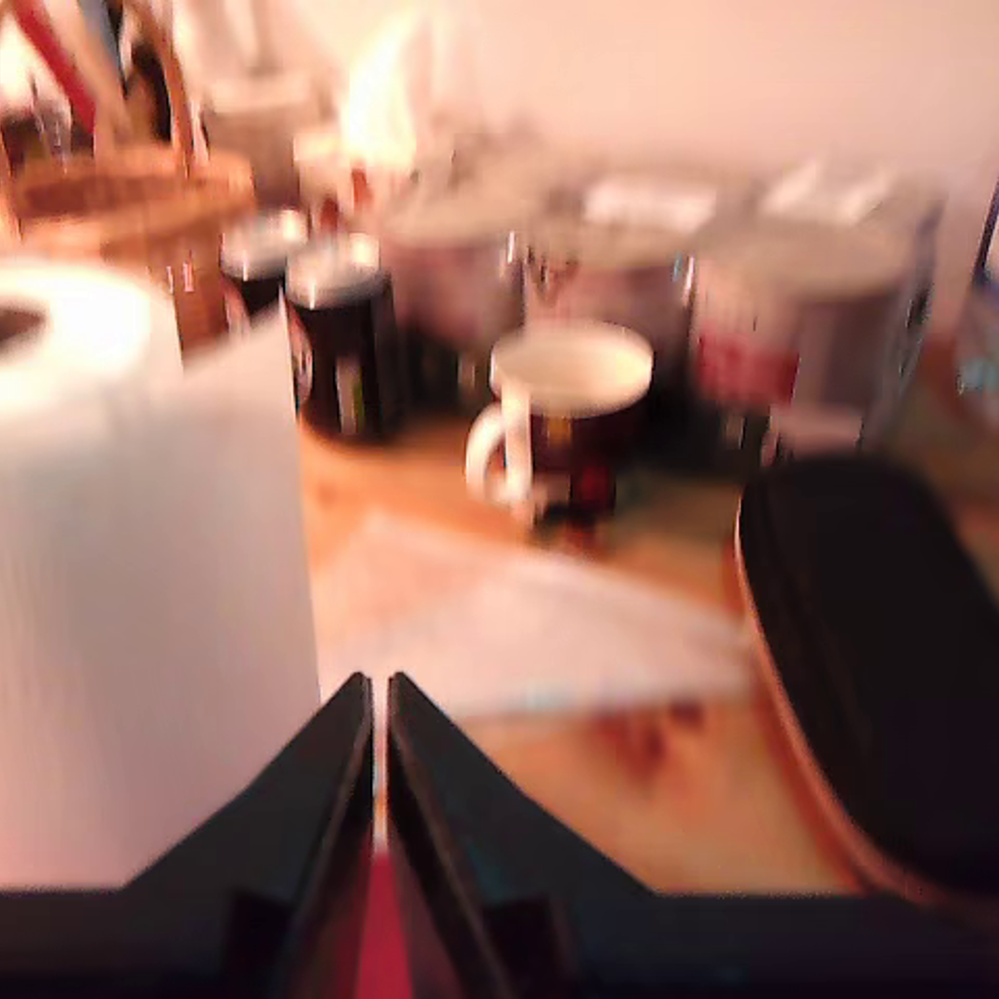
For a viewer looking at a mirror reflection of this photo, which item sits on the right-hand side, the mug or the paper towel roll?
the paper towel roll

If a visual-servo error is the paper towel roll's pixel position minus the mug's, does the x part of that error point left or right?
left

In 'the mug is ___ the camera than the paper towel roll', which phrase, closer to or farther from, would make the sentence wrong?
closer to

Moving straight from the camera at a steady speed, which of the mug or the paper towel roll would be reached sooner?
the paper towel roll

